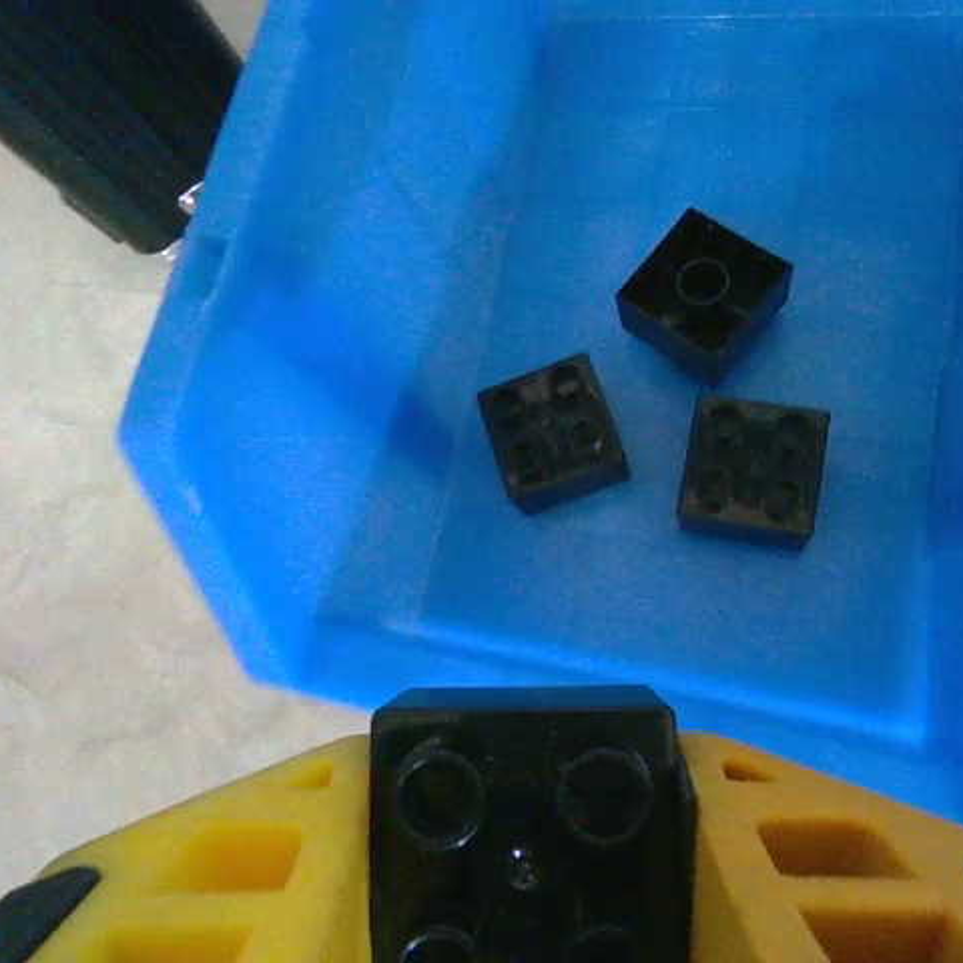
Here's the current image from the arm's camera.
**Question:** Which side edge of the frame is the lego at pixel [707, 291] closest to: right or left?
**Answer:** Right

**Question:** Which way should the gripper drift, left or right, to steer clear of the lego at pixel [707, 291]?
**Answer:** Left

